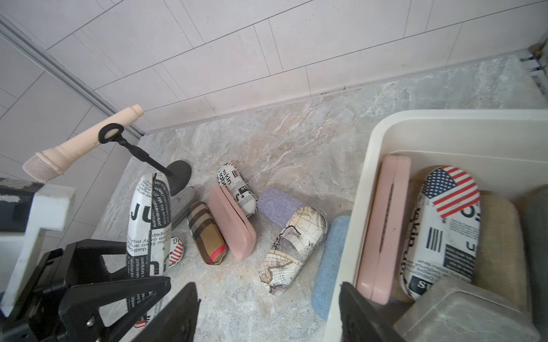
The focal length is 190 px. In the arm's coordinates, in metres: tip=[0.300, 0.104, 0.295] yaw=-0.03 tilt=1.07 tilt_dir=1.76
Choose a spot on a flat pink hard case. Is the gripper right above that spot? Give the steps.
Flat pink hard case: at (382, 225)
Where the gripper would land: (327, 306)
Offset right in the picture ~ 0.083 m
Offset up in the picture ~ 0.067 m
Picture right, in the arm's axes = (cos(yaw), sin(yaw)) = (cos(-0.03), sin(-0.03)) = (1.000, -0.030)
Picture up, in the arm's axes = (-sin(yaw), cos(yaw)) = (0.030, 1.000)
Move = offset right * picture right + offset up * picture up = 0.083 * (1.000, -0.030) + 0.067 * (0.030, 1.000) = (0.085, 0.065) m
Target = tip + move = (0.300, 0.104) + (0.085, 0.065) = (0.385, 0.169) m
Length of the move = sqrt(0.085**2 + 0.065**2) = 0.107 m
Lined up (within 0.02 m)? 0.107 >= 0.02, so no
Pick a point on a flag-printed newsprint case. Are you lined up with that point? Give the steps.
Flag-printed newsprint case: at (445, 231)
Where the gripper would land: (327, 306)
Offset right in the picture ~ 0.150 m
Offset up in the picture ~ 0.066 m
Picture right, in the arm's axes = (cos(yaw), sin(yaw)) = (cos(-0.03), sin(-0.03)) = (1.000, -0.030)
Picture up, in the arm's axes = (-sin(yaw), cos(yaw)) = (0.030, 1.000)
Move = offset right * picture right + offset up * picture up = 0.150 * (1.000, -0.030) + 0.066 * (0.030, 1.000) = (0.152, 0.062) m
Target = tip + move = (0.300, 0.104) + (0.152, 0.062) = (0.452, 0.166) m
Length of the move = sqrt(0.152**2 + 0.062**2) = 0.164 m
Lined up (within 0.02 m)? 0.164 >= 0.02, so no
